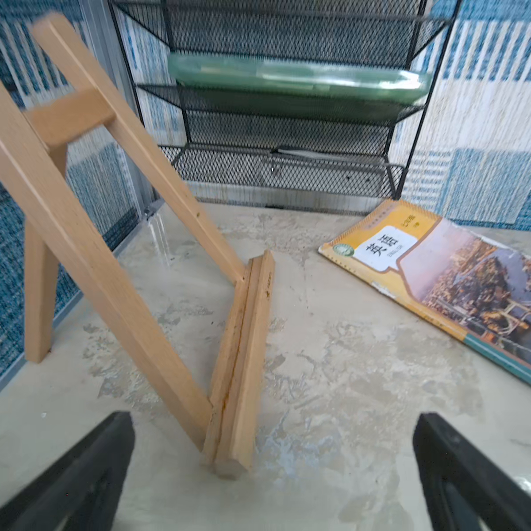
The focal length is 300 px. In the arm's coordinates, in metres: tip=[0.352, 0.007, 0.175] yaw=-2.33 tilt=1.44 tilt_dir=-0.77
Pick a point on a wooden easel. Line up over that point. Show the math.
Wooden easel: pixel (239, 368)
Spot straight below the gripper: below the image
Offset right in the image ≈ -0.026 m
Offset up in the image ≈ 0.087 m
Image right, in the arm's axes = (cos(yaw), sin(yaw)) = (cos(-2.33), sin(-2.33)) = (-0.688, -0.725)
Image up, in the arm's axes = (-sin(yaw), cos(yaw)) = (0.725, -0.688)
Move = offset right × image right + offset up × image up = -0.026 × (-0.688, -0.725) + 0.087 × (0.725, -0.688) = (0.081, -0.041) m
Target = tip + move = (0.352, 0.007) + (0.081, -0.041) = (0.433, -0.034) m
Length of the move = √(0.081² + (-0.041)²) = 0.091 m
Lined up before moving (within 0.02 m)? 0.091 ≥ 0.02, so no
